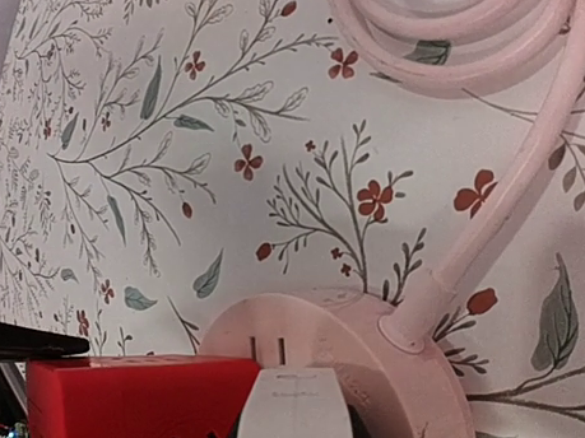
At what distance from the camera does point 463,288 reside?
0.119 meters

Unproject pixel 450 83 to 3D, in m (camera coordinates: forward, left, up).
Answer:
(0.122, -0.048, 0.041)

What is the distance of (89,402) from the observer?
8.6 centimetres

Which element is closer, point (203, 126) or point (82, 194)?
point (203, 126)

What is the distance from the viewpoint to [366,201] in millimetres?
139

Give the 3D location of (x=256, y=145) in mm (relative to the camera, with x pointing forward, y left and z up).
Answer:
(169, 14, 29)

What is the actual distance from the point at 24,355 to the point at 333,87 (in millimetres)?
136

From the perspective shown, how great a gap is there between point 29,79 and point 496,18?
41.0 cm

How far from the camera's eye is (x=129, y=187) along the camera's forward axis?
226 mm

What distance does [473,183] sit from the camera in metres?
0.118

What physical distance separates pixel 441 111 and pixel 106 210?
197 millimetres

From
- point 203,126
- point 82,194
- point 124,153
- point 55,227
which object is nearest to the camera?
point 203,126

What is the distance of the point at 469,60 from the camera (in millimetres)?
117

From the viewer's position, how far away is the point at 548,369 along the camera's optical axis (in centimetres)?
10.2

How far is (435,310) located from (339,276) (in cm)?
4.3

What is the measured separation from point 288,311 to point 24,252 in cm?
32.9

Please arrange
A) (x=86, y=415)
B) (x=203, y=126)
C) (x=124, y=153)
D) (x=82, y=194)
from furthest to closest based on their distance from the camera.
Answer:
(x=82, y=194), (x=124, y=153), (x=203, y=126), (x=86, y=415)

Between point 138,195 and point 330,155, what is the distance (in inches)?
4.69

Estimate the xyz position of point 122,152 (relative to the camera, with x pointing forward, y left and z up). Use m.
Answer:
(0.232, 0.096, 0.037)

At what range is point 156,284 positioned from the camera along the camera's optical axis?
8.24 inches

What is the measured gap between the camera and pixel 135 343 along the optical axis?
22.1 cm

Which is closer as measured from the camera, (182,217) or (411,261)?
(411,261)
